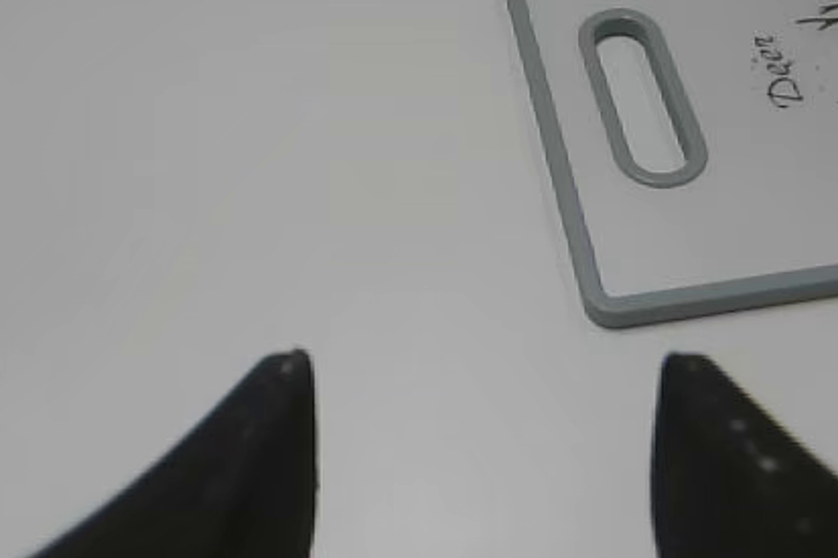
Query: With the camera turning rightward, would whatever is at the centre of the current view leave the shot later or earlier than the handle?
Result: Earlier
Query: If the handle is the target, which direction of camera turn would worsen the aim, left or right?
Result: Left
